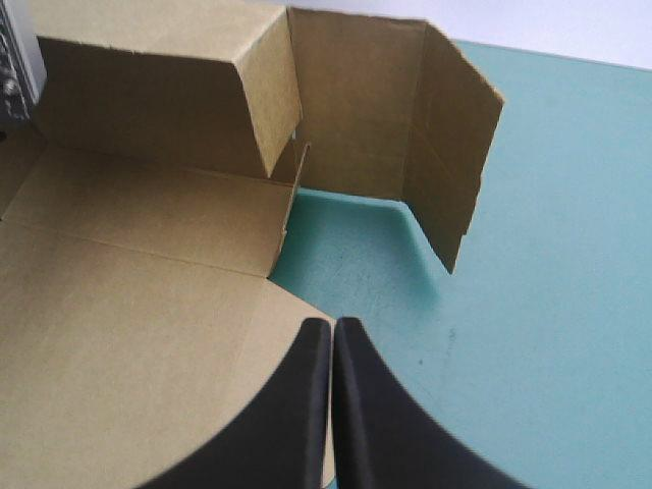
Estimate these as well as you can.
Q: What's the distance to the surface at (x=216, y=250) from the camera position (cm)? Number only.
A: 47
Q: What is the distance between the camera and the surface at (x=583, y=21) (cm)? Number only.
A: 60
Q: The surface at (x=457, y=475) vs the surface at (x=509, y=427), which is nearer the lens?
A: surface at (x=457, y=475)
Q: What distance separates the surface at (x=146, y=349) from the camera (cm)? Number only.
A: 43
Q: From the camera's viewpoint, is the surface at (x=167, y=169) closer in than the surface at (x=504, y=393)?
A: no
